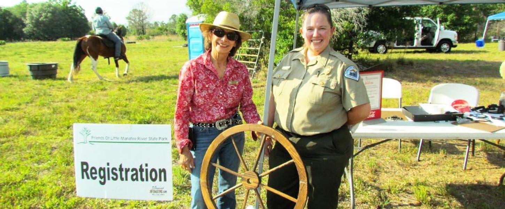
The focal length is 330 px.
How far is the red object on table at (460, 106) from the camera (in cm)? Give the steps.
Edge pixels: (453, 100), (470, 111)
Physical size ~ 20.5 cm
Apparent size = sqrt((470 - 453)**2 + (111 - 100)**2) = 20 px
Depth = focal length * physical size / apparent size = 330 * 20.5 / 20 = 338.2 cm
